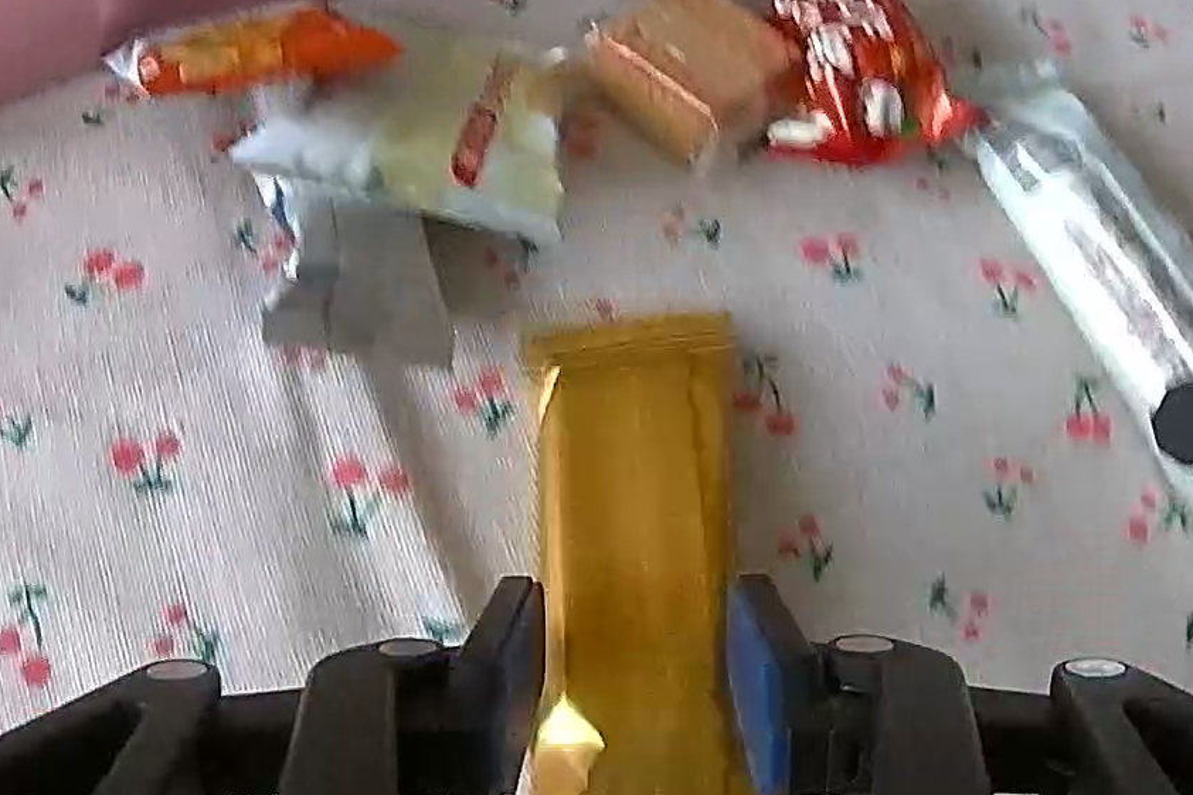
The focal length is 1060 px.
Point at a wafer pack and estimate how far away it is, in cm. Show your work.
Position in the image: (686, 74)
Edge pixels: (624, 10), (762, 130)
Size in pixels = √((762 − 624)² + (130 − 10)²) = 183 px
True size ≈ 4.2 cm
Depth = focal length × true size / size in pixels = 1060 × 4.2 / 183 = 24.3 cm
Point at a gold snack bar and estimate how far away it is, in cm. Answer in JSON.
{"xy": [636, 471], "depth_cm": 17.0}
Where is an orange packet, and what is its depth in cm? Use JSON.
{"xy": [261, 53], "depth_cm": 18.6}
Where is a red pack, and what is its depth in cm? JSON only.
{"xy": [856, 74], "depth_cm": 22.6}
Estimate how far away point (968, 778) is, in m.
0.076
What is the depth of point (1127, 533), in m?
0.210
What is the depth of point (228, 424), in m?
0.191
